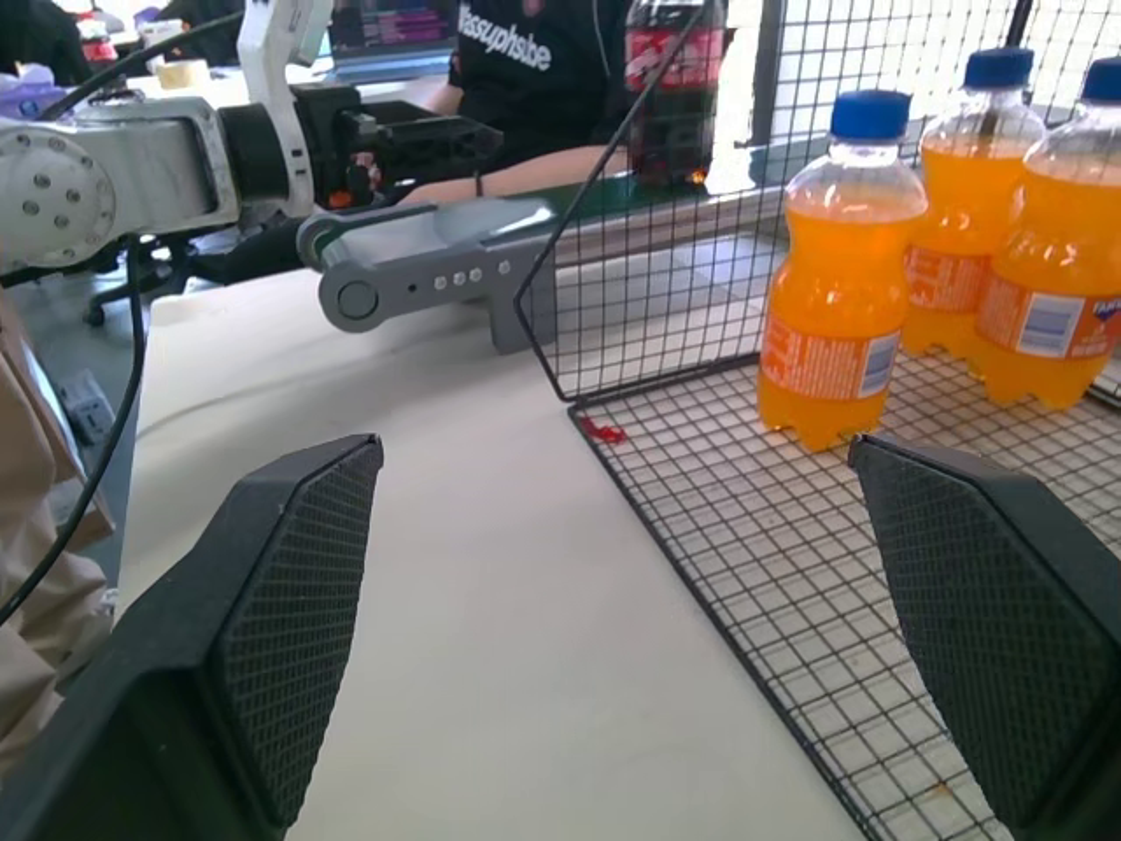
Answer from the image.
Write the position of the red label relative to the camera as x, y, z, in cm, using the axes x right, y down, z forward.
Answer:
[22.9, -4.9, 33.4]
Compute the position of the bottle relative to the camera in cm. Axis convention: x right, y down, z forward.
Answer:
[12.4, -8.9, 28.4]
